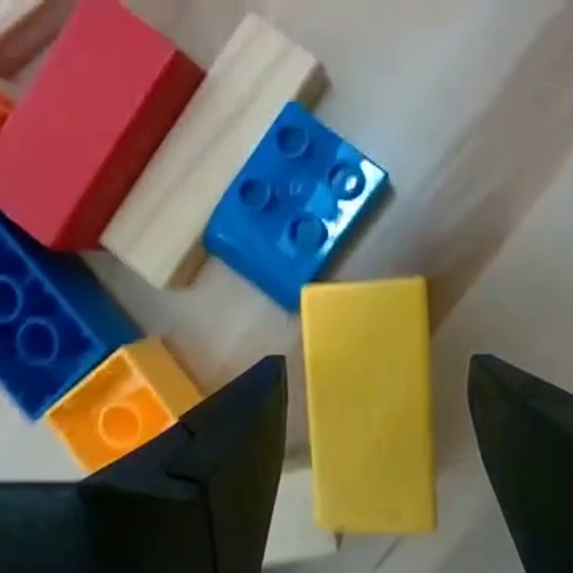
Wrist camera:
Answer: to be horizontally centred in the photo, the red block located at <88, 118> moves right.
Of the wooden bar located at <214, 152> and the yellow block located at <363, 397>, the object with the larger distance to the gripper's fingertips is the wooden bar.
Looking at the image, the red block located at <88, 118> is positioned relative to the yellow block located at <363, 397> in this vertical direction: up.
